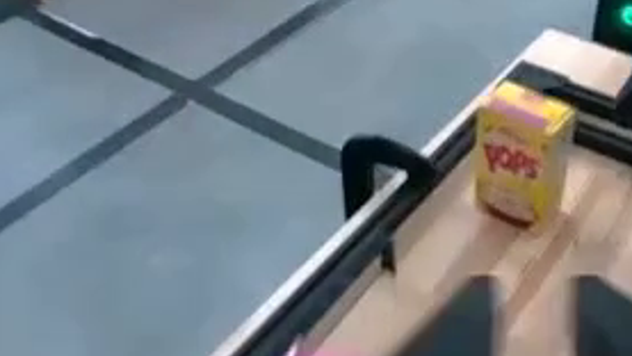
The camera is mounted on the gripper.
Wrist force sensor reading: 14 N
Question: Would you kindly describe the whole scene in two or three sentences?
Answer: A yellow box with red Pops lettering stands on a wood-coloured surface with black and pale edging, and a black curved handle sits at the edge. Beyond it is a grey floor crossed by dark lines. Dark gripper fingers show at the bottom, and the picture is a little blurry.

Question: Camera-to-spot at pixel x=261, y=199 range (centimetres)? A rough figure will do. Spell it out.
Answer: two hundred five centimetres

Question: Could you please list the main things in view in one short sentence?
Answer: I can see a yellow Pops box, a wood-coloured surface with a black curved handle at its edge, a grey floor with dark lines, and dark gripper fingers.

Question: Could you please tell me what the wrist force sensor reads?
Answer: It reads 14 N.

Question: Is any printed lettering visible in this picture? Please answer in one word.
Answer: Yes

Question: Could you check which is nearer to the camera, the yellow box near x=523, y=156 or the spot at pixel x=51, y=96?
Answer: the yellow box near x=523, y=156

